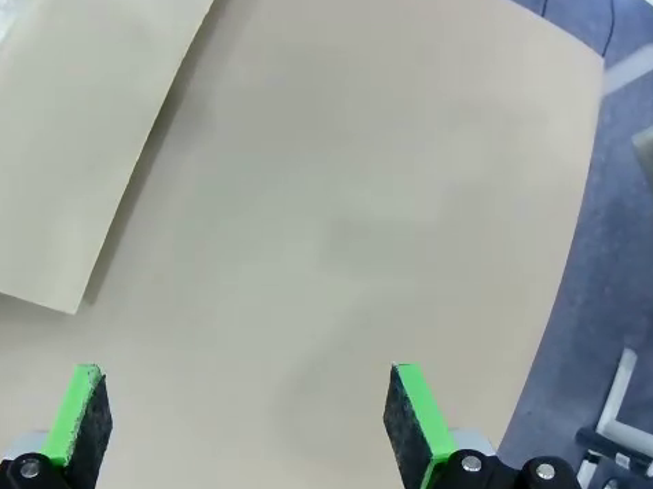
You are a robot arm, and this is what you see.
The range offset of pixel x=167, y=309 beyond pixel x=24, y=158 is 75 mm.
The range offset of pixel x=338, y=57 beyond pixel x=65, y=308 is 67 mm.
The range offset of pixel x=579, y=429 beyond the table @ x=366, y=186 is 962 mm.
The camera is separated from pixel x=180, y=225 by 363 mm.
